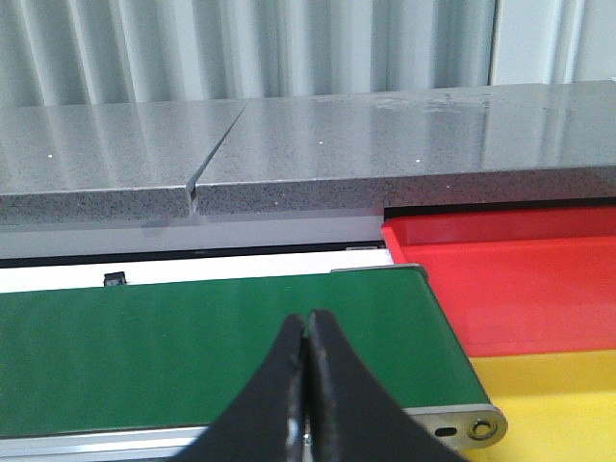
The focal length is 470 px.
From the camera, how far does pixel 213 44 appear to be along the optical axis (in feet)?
3.487

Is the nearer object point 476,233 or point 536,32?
point 476,233

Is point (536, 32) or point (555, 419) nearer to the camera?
point (555, 419)

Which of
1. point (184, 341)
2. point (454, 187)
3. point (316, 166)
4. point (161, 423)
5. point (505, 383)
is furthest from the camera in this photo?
point (316, 166)

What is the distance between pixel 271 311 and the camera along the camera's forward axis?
1.131 ft

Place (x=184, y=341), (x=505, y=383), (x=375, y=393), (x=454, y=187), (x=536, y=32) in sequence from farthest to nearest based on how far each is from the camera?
(x=536, y=32), (x=454, y=187), (x=505, y=383), (x=184, y=341), (x=375, y=393)

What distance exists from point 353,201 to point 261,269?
0.429 ft

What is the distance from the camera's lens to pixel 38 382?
0.290m

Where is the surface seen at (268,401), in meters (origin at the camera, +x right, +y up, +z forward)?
(-0.006, -0.029, 0.076)

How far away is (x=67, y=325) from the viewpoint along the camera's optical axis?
1.121 ft

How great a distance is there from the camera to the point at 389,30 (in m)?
1.055

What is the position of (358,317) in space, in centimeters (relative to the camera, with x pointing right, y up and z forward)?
(3.7, -6.9, 33.3)

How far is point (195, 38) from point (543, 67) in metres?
0.756

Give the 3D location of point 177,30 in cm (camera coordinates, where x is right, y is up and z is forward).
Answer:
(-27.7, 41.0, 103.3)

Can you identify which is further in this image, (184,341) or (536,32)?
(536,32)

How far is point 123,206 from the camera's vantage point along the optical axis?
1.759ft

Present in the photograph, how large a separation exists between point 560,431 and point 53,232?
0.541m

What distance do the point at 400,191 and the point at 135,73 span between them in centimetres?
78.0

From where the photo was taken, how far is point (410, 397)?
263 mm

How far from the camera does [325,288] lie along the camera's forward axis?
0.369m

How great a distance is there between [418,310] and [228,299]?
0.462 feet

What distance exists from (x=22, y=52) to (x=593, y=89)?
47.97 inches

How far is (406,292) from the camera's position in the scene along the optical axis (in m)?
0.359
